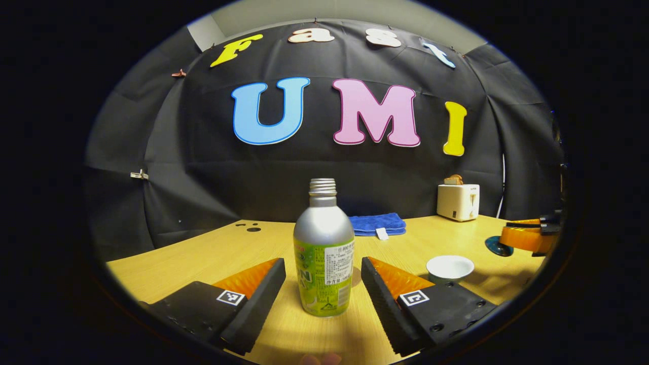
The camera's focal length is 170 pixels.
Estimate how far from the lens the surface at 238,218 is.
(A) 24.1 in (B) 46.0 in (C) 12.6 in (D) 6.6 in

A

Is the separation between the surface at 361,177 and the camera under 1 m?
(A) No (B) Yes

B

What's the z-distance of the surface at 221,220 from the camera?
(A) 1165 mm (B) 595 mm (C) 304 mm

B

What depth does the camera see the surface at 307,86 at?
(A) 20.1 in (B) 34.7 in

A

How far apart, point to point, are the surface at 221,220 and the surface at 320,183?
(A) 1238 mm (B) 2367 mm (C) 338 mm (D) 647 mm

D

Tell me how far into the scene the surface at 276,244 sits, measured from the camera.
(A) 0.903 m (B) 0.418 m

B

